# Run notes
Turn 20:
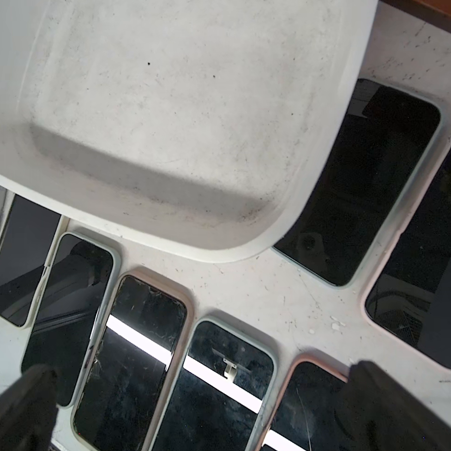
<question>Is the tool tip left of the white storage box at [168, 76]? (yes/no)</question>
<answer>No.</answer>
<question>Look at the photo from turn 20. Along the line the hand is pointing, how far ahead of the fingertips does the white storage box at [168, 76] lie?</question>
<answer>~26.9 centimetres.</answer>
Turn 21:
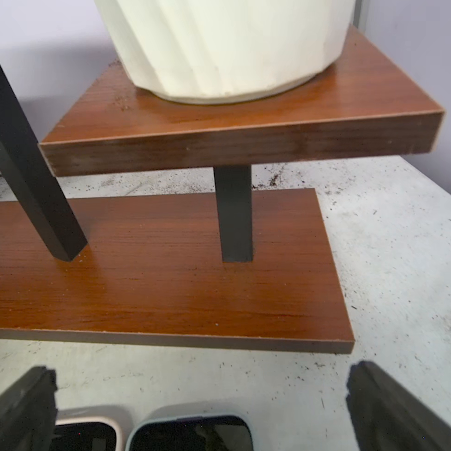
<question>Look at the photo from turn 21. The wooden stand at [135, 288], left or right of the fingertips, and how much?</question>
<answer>Left 5.3 centimetres.</answer>
